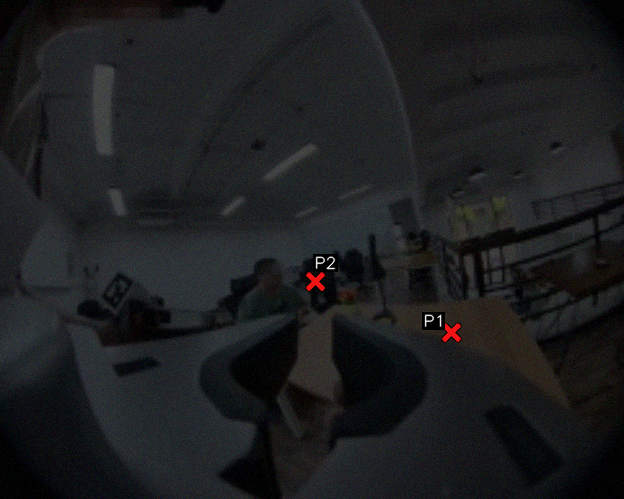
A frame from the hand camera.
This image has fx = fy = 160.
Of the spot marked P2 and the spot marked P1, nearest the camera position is the spot marked P1.
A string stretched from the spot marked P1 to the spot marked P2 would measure one hundred eighty-one centimetres.
